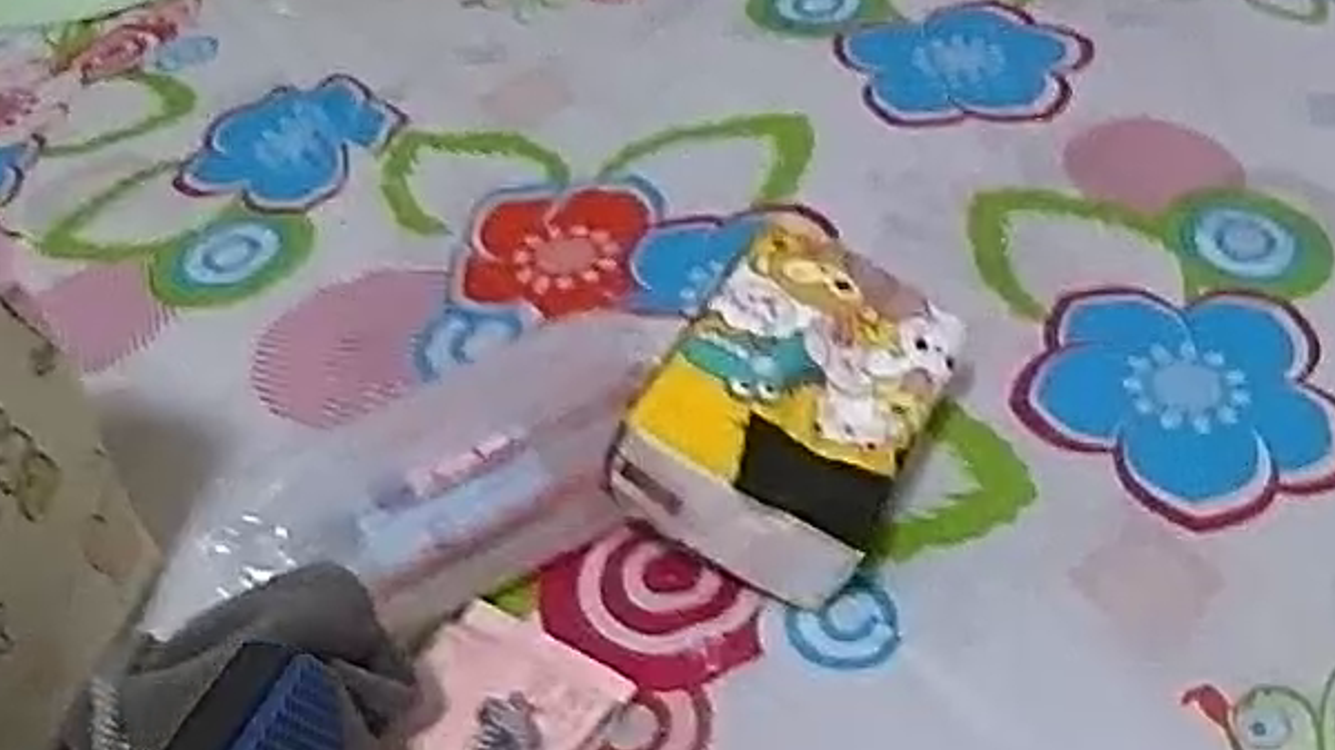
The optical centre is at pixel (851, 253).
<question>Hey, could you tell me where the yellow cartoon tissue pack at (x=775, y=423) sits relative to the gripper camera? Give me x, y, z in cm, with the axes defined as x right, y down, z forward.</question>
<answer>[-1.3, 2.6, 25.8]</answer>
